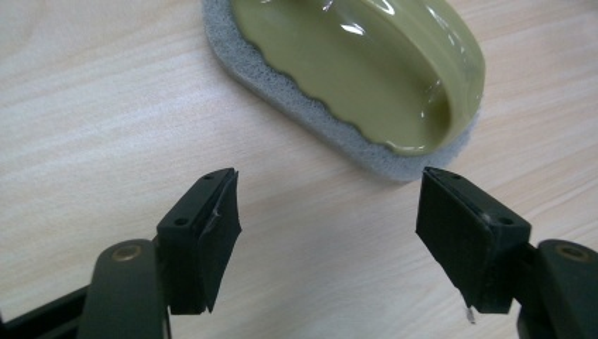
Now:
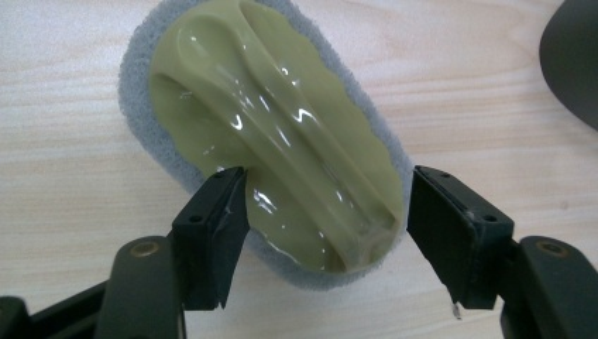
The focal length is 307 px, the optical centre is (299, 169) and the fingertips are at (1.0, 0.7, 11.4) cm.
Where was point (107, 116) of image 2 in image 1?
[194, 67]
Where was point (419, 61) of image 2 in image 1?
out of view
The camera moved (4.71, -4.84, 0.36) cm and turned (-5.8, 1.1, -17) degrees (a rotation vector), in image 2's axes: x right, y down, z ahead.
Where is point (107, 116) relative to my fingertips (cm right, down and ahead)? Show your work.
Same point in image 1: (194, 67)
Lens distortion: small
With the camera's turn undone = (194, 67) rotated by (5.8, -1.1, 17) degrees = (224, 2)
Disparity in x = 224 - 107 = 117 px
Pixels from centre = 224 - 299 = -75 px
Depth = (focal length * move right - pixels from centre * move ahead) / disparity = (307 * 4.71 - (-75) * 0.36) / 117 = (1445.97 - (-27)) / 117 = 1472.97 / 117 = 12.6 cm
Right of the camera = (x - centre x) * depth / focal length = (107 - 299) * 12.6 / 307 = -7.9 cm
Down from the camera = (y - centre y) * depth / focal length = (116 - 169) * 12.6 / 307 = -2.2 cm
From the fingertips = (right, down, depth) - fingertips = (-7.9, -2.2, 12.6) - (1.0, 0.7, 11.4) = (-8.9, -2.9, 1.2) cm
Between the fingers? no
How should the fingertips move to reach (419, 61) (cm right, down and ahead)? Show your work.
Same point in image 1: out of view, so can't triangulate
Depth ~ 15.1 cm
Right of the camera = (x - centre x) * depth / focal length = (419 - 299) * 15.1 / 307 = 5.9 cm
Down from the camera = (y - centre y) * depth / focal length = (61 - 169) * 15.1 / 307 = -5.3 cm
From the fingertips = (right, down, depth) - fingertips = (5.9, -5.3, 15.1) - (1.0, 0.7, 11.4) = (4.9, -6.0, 3.7) cm
Between the fingers? no
